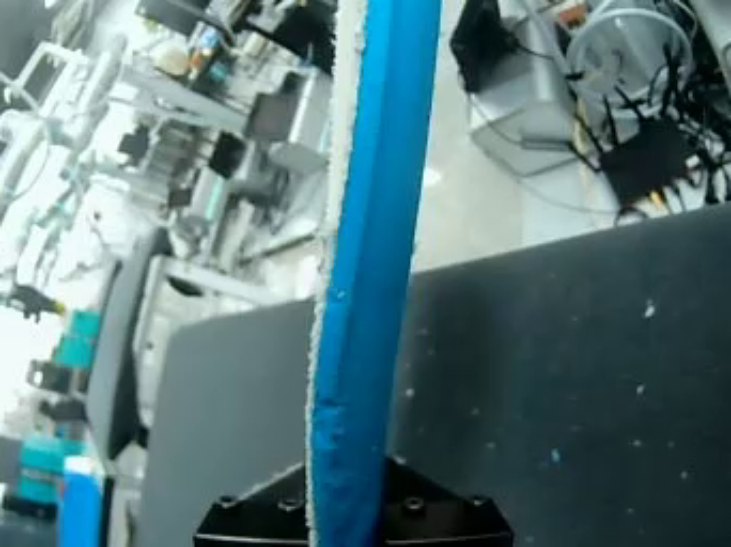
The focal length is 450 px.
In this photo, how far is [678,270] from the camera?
13.7 cm

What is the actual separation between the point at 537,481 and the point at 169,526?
482 millimetres

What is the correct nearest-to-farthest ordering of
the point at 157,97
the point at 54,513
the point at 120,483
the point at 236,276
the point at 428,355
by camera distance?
the point at 428,355 < the point at 120,483 < the point at 54,513 < the point at 157,97 < the point at 236,276

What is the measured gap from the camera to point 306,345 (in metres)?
0.33

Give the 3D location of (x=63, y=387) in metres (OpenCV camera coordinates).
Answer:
(-2.728, 1.002, 3.324)

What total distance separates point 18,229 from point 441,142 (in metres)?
1.93

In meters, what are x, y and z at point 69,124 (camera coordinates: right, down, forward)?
(-1.134, -0.594, 1.408)

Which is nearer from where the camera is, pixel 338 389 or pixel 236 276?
pixel 338 389

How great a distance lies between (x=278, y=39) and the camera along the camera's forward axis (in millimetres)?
1873

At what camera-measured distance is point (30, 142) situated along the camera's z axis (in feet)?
3.48

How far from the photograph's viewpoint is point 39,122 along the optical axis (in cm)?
107.4

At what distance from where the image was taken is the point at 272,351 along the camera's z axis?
0.36 metres

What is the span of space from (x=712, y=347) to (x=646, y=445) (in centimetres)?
4.1

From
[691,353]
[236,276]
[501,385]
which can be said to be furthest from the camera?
[236,276]

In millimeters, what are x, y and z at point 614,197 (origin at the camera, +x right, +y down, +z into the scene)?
(511, -161, 820)

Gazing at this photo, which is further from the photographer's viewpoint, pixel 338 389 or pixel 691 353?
pixel 691 353

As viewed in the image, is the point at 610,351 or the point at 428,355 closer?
the point at 610,351

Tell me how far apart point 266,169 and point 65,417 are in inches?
124.30

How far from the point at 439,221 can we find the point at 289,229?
899 mm

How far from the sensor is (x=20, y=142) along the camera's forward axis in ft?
3.37

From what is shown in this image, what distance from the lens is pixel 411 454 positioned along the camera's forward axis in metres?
0.21

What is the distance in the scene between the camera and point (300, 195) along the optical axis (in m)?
2.10
